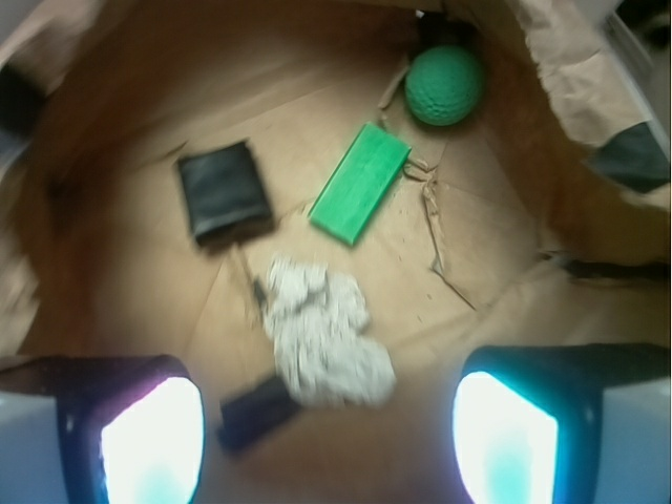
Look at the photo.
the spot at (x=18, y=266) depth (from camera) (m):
0.110
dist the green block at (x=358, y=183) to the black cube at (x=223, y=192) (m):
0.072
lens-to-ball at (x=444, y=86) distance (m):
0.174
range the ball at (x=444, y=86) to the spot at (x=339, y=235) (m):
0.094
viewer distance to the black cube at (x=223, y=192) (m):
0.174
